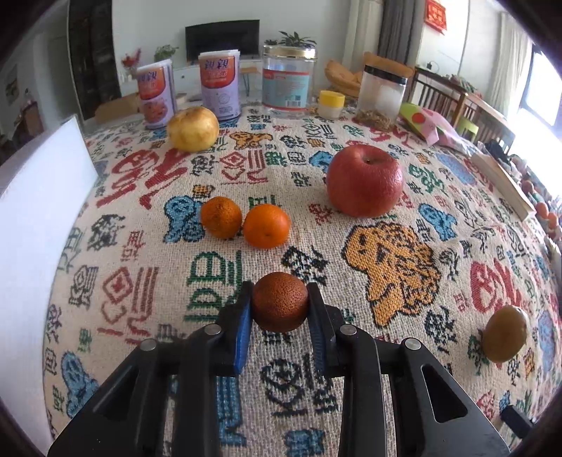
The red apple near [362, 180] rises 54 millimeters from the table.
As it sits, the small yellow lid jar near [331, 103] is 43 millimeters tall.
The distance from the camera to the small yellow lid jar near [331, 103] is 314 millimeters.
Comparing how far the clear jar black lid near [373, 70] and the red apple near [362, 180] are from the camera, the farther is the clear jar black lid.
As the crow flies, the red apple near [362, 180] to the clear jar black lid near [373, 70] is 283 millimeters.
